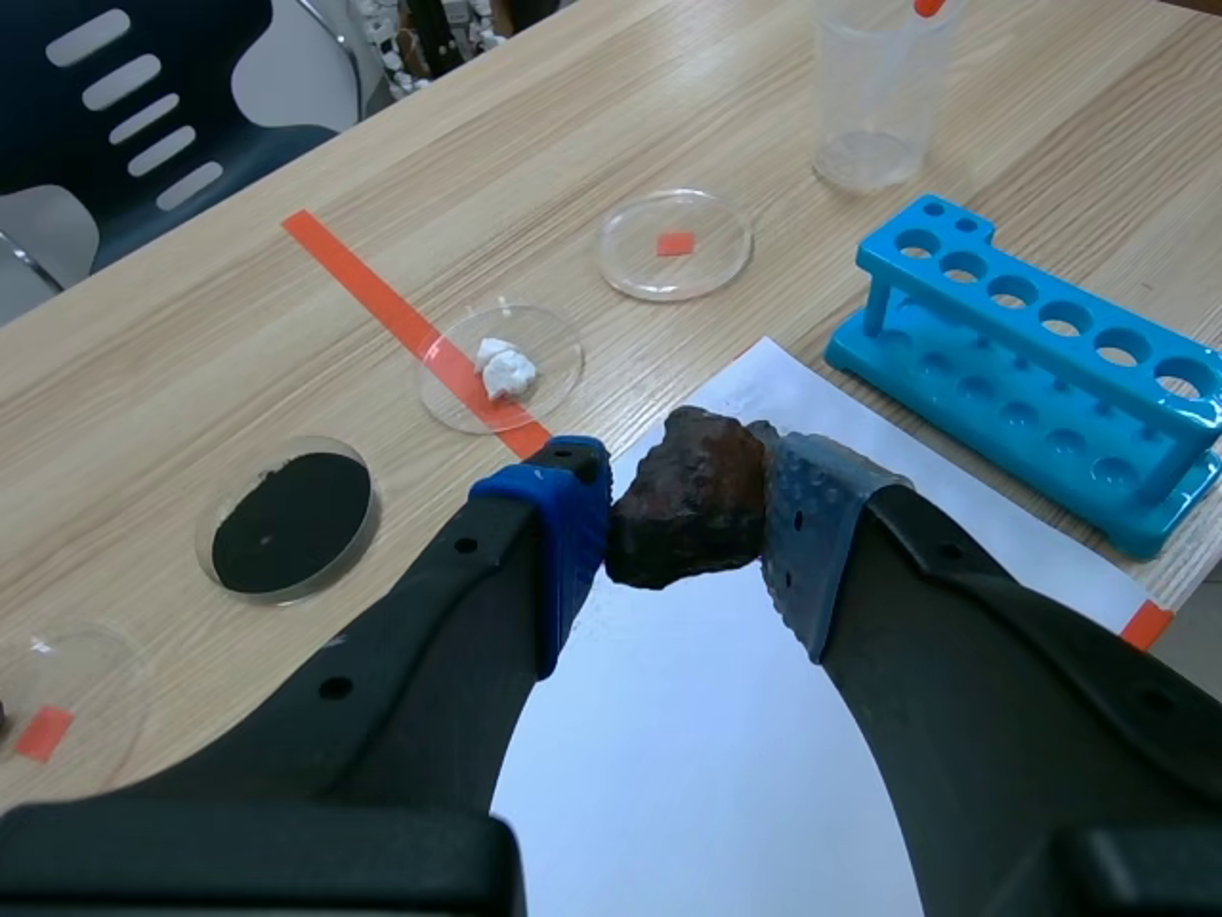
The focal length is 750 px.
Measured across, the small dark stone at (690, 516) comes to 1.0 inches.
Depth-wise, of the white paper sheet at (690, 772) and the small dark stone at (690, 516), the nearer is the small dark stone.
